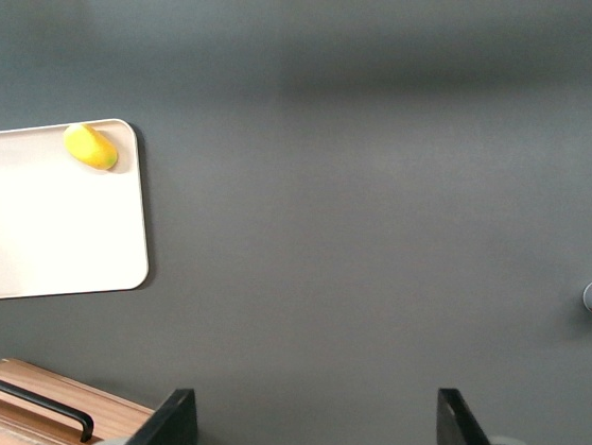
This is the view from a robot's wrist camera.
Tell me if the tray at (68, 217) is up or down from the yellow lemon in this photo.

Down.

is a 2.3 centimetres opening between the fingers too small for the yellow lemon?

Yes.

